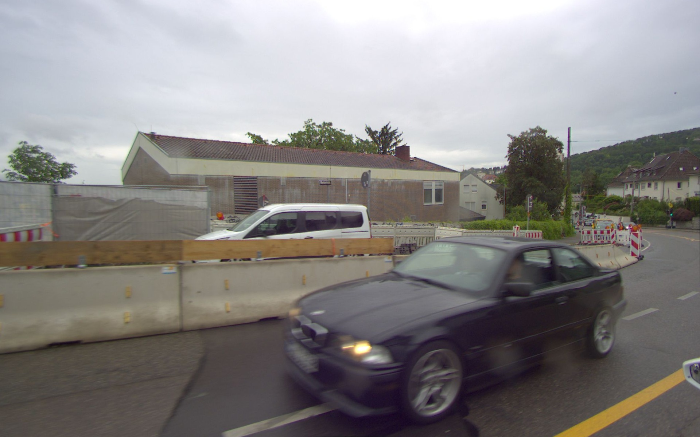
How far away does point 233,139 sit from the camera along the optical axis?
25769 mm

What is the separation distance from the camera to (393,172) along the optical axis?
29.5 meters

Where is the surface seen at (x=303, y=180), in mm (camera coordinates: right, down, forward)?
(-3216, -2536, 23420)

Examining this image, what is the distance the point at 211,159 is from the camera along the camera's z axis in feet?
63.2

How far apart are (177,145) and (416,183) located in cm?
1937

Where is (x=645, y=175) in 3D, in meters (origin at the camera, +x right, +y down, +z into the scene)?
(62.04, -9.25, 76.03)

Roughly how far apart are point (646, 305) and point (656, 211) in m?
73.0

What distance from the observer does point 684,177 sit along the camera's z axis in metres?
69.9

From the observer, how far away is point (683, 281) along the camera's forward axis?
9.25 meters

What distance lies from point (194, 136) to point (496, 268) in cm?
2357

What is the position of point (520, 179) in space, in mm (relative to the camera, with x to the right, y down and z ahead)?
(24404, -5789, 52093)

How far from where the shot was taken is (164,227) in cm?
953

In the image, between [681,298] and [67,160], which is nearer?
[681,298]

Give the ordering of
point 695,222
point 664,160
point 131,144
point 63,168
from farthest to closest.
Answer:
point 664,160, point 695,222, point 63,168, point 131,144

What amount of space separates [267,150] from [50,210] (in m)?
17.3

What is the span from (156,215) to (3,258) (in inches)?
223

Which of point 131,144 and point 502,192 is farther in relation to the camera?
point 502,192

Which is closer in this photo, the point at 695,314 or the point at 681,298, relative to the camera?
the point at 695,314

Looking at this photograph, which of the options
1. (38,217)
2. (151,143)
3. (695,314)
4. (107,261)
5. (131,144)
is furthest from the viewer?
(131,144)

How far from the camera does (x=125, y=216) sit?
9161 millimetres

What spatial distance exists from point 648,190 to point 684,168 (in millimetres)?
6780

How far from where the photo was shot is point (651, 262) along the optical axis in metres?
13.5

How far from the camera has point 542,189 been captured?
5256cm
